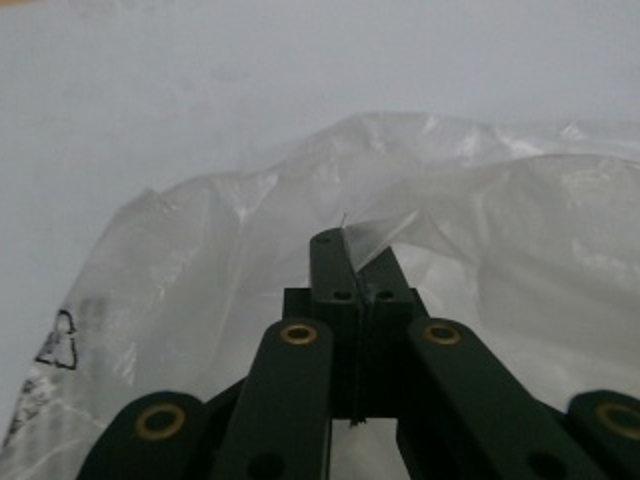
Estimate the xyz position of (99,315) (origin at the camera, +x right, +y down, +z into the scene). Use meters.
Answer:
(-0.078, 0.026, 0.148)

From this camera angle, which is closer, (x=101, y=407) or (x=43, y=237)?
(x=101, y=407)

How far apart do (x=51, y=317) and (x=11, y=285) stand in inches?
0.87

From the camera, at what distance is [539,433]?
0.053 meters

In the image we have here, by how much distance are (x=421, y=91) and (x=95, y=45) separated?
172 millimetres

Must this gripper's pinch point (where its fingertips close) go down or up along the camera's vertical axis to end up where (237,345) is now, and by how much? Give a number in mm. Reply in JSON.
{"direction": "down", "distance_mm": 30}

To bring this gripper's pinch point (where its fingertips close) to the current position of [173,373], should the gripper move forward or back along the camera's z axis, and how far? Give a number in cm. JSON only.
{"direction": "forward", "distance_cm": 3.0}

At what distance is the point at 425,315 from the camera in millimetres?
88

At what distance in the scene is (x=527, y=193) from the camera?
18.7 centimetres

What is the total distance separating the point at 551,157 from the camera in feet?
0.647

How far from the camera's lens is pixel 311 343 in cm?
7.1

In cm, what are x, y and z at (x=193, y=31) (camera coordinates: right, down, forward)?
(-6.9, -11.4, 23.3)

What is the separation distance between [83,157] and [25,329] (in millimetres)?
79

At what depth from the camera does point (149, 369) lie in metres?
0.141

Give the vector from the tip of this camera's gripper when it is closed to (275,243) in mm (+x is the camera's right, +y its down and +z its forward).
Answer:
(-23, -6, 61)

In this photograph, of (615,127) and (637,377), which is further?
(615,127)

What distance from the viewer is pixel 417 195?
18.5 centimetres

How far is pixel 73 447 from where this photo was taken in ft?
0.373

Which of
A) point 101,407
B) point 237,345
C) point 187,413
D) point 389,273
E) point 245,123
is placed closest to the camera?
point 187,413

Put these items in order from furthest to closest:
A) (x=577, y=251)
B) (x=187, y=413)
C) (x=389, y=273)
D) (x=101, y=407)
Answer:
(x=577, y=251), (x=101, y=407), (x=389, y=273), (x=187, y=413)

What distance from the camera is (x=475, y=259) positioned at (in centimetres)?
17.9

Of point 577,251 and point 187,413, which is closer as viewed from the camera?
point 187,413

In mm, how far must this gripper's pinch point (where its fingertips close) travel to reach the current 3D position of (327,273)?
23

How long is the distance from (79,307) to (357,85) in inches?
6.44

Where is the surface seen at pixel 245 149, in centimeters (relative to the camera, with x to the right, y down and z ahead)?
(-3.5, -4.2, 19.8)

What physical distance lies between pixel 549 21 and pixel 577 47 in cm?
2.4

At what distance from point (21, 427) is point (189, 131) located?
0.135 meters
